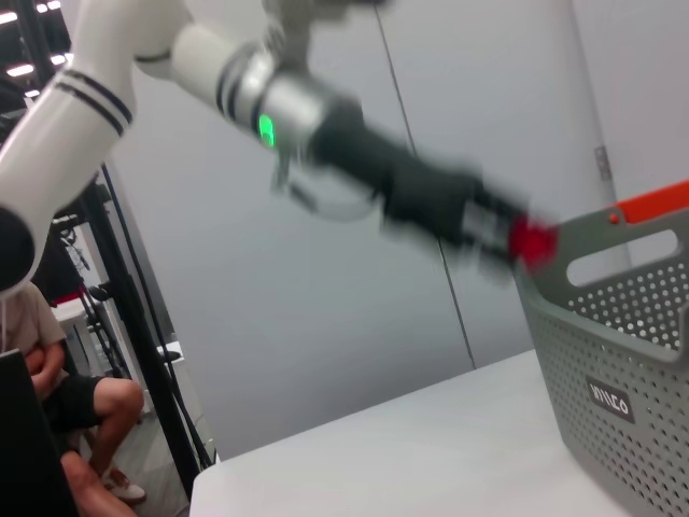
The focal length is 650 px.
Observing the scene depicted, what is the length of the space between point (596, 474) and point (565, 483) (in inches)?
1.40

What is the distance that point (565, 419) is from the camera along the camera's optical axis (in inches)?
21.90

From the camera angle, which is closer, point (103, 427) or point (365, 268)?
point (365, 268)

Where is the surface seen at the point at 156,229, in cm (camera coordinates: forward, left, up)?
(89.0, 26.4, 4.5)

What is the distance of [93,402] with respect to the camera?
2.081 meters

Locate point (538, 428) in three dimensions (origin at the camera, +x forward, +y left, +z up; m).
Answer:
(0.643, -0.184, -0.162)

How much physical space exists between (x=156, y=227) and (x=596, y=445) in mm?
626

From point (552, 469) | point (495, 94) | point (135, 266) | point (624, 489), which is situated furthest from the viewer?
point (135, 266)

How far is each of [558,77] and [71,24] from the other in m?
0.638

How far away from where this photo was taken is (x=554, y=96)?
87.7 cm

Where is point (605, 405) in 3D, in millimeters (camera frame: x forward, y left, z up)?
(451, -174, -98)

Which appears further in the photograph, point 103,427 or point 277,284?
point 103,427

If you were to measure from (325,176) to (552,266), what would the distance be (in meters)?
0.379

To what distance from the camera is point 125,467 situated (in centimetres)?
287.0

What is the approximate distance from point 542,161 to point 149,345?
73.9cm

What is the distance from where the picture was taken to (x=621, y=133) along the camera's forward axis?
0.823 m

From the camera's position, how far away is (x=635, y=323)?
62.6 centimetres

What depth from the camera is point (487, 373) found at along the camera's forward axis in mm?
817

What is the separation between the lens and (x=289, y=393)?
93.2cm

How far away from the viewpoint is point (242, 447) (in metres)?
0.945

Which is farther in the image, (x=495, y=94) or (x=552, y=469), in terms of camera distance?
(x=495, y=94)

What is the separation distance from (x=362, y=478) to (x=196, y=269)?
15.47 inches

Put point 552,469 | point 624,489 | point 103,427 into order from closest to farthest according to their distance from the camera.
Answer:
point 624,489, point 552,469, point 103,427
